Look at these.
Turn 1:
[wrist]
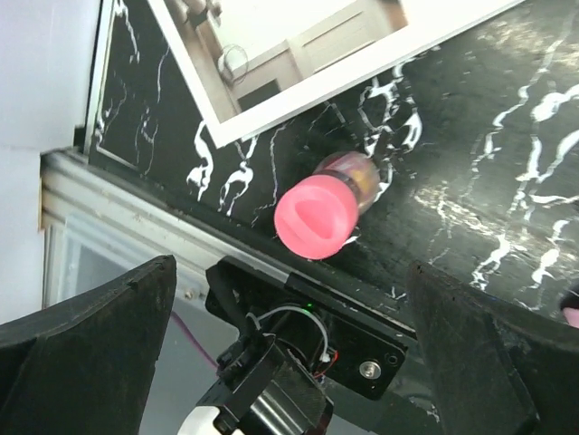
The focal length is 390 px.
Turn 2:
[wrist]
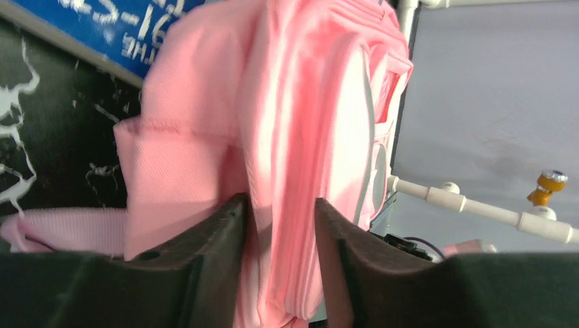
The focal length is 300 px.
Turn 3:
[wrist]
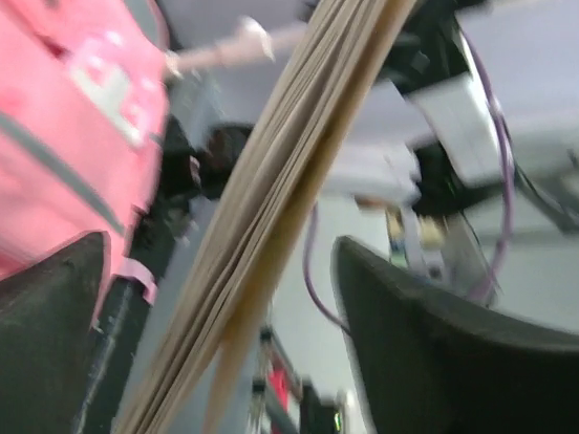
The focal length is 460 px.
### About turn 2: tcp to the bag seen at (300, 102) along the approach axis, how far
About 33 mm.

